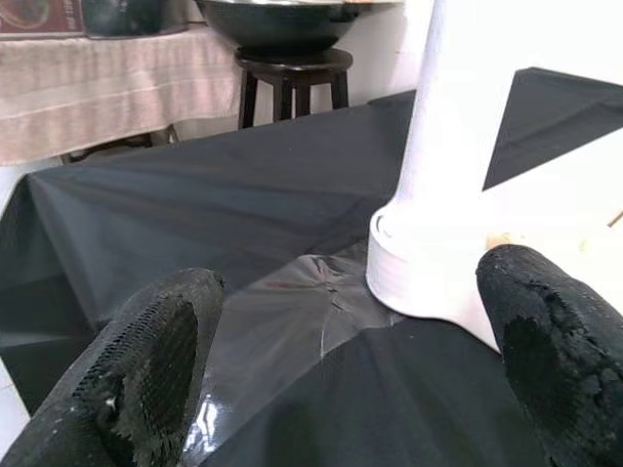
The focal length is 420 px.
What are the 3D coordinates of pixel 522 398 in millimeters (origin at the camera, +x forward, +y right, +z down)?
(82, 42, 33)

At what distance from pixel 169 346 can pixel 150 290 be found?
0.015 metres

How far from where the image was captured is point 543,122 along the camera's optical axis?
18.68 inches

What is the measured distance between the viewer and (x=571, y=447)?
0.068 meters

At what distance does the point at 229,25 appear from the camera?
0.800 metres

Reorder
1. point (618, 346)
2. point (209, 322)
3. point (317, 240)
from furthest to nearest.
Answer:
1. point (317, 240)
2. point (209, 322)
3. point (618, 346)

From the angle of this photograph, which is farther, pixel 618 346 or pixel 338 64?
pixel 338 64

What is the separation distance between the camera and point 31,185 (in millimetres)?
309

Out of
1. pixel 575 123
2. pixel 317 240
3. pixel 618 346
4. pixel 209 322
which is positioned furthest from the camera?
pixel 575 123

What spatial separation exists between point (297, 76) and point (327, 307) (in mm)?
708

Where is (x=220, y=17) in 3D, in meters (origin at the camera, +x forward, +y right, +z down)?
(0.795, -0.174, -0.417)

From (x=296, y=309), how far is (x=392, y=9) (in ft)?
2.794

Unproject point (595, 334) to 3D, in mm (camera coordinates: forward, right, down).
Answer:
(63, 44, 15)

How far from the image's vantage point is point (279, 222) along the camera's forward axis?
27.7 cm

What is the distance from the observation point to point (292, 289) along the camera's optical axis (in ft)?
0.750

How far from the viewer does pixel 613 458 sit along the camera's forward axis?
6.2 centimetres

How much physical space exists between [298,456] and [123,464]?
107 mm

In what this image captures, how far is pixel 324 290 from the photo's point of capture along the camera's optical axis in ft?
0.751

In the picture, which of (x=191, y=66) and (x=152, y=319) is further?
(x=191, y=66)

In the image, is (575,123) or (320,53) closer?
(575,123)

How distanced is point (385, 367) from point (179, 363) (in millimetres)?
132

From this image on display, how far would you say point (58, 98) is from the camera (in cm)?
78.1
